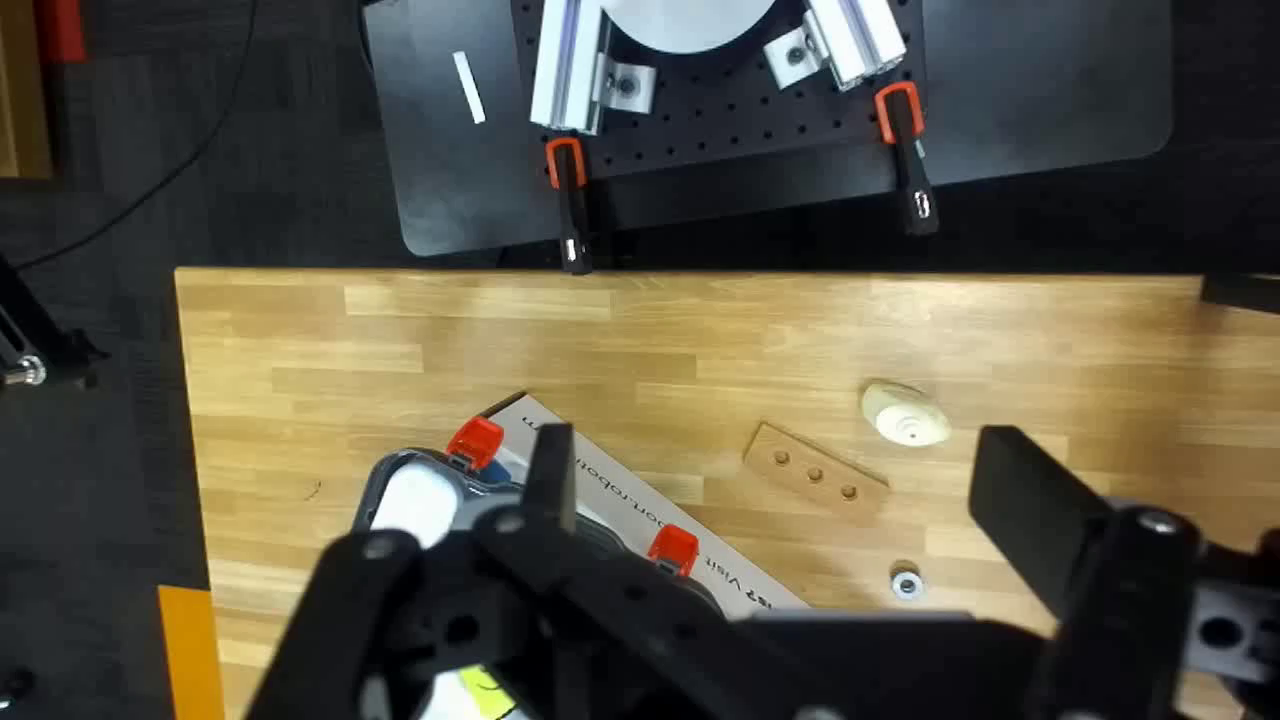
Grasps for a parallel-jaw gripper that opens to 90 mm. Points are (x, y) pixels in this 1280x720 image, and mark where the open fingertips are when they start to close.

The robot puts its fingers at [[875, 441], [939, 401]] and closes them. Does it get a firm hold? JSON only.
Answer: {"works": true}

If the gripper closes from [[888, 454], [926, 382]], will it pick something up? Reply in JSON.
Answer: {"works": true}

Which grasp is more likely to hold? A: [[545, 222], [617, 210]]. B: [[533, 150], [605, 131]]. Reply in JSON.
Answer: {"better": "A", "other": "off_balance"}

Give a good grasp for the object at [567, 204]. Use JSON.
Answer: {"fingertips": [[556, 218], [603, 189]]}

